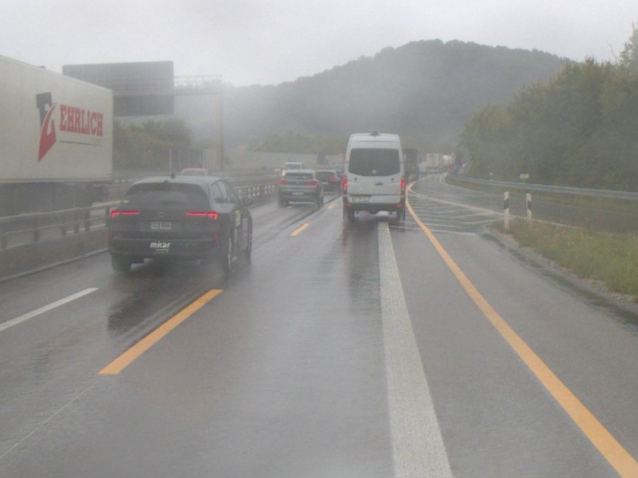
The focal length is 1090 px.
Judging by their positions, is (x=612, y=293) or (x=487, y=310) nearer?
(x=487, y=310)

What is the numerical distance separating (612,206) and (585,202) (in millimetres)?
2812

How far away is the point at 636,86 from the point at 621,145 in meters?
6.75

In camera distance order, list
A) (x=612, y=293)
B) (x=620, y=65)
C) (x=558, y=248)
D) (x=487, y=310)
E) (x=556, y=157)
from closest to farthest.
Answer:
(x=487, y=310)
(x=612, y=293)
(x=558, y=248)
(x=620, y=65)
(x=556, y=157)

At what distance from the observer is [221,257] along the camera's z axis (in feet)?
51.3

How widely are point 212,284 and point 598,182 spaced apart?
48.2 metres

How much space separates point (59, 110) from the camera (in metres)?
30.3

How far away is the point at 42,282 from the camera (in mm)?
17047

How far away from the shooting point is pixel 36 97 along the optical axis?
28197mm

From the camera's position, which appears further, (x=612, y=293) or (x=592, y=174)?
(x=592, y=174)

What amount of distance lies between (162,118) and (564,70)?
55661 millimetres

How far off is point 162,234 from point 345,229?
18052 mm

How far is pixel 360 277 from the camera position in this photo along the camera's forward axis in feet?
109

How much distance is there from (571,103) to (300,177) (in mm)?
28190

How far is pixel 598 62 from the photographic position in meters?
65.6

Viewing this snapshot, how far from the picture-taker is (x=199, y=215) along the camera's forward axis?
15507mm

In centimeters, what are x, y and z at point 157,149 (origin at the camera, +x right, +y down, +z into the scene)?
(-226, -120, 1543)

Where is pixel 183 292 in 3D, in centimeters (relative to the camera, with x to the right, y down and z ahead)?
(-188, 70, 1532)

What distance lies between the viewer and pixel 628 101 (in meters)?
54.2

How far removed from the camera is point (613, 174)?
5812 centimetres

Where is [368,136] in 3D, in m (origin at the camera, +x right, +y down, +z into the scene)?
(1.53, -3.00, 33.17)

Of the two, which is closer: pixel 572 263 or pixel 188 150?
pixel 188 150

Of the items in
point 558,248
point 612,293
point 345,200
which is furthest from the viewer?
point 345,200
